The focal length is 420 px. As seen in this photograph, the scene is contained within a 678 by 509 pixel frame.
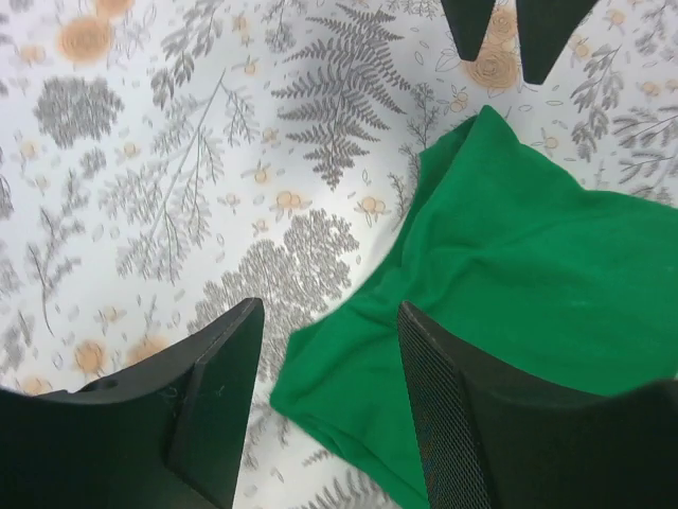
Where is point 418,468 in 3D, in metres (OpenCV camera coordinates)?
(0.052, 0.123, 0.242)

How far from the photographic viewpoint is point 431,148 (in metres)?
0.296

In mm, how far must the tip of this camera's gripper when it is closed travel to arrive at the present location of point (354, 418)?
125

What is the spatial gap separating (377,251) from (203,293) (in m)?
0.121

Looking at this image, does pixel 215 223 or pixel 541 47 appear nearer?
pixel 541 47

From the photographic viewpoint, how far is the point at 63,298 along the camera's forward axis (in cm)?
27.2

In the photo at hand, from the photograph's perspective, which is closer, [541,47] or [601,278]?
[541,47]

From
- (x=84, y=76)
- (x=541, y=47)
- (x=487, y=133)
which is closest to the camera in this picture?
(x=541, y=47)

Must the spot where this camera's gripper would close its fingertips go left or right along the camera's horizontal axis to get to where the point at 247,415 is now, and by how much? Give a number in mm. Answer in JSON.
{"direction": "left", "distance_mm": 25}

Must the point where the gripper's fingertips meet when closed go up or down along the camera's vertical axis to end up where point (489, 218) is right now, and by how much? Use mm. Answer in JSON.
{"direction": "up", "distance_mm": 43}

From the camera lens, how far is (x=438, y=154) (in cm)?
29.3

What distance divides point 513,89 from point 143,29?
291mm

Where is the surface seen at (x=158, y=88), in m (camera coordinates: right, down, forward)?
(-0.129, -0.127, 0.308)

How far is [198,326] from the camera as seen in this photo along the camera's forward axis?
0.273 metres

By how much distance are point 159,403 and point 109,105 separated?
30.6 centimetres

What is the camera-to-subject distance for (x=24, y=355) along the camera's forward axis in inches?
10.38

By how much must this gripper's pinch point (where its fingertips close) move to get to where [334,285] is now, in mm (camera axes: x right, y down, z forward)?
(4, 1, 133)

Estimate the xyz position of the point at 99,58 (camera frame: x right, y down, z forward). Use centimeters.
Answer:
(-17.5, -15.1, 31.1)

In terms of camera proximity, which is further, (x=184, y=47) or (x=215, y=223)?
(x=184, y=47)

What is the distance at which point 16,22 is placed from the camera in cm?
31.4

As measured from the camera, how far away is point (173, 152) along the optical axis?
0.297m

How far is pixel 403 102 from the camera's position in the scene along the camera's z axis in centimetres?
31.4

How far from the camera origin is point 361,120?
309mm

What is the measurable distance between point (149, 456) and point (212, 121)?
0.282m

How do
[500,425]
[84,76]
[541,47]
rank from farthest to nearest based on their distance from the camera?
1. [84,76]
2. [541,47]
3. [500,425]

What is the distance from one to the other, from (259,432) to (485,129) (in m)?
0.244

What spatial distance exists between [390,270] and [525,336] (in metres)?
0.092
